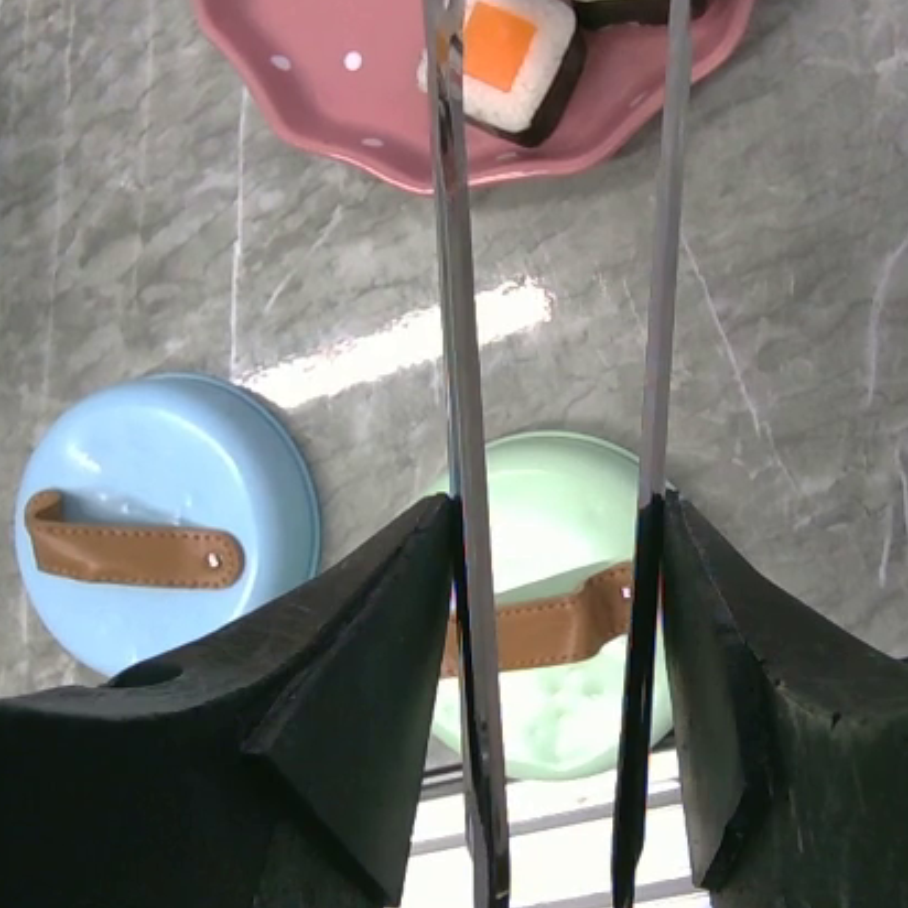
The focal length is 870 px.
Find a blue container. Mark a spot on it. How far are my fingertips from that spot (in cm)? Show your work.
Where the fingertips would meet: pixel (554, 523), depth ≈ 14.9 cm
Blue container: pixel (168, 448), depth ≈ 28.7 cm
Forward = object depth − fingertip depth = 28.7 − 14.9 = 13.8 cm
Right of the fingertips ≈ -13.3 cm
Down from the fingertips ≈ -0.8 cm
Straight-line distance = √(forward² + right² + down²) = √(13.8² + (-13.3)² + (-0.8)²) = 19.2 cm
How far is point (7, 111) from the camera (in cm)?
32.2
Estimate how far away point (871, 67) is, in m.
0.261
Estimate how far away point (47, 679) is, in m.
0.327
